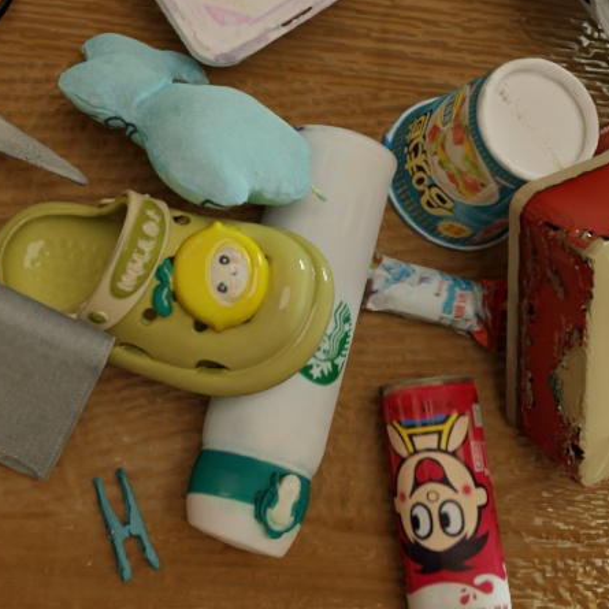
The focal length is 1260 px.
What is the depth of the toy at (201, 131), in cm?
67.1
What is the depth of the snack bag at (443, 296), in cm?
72.3
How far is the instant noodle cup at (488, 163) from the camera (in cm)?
71.4
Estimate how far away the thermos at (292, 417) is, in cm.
67.1
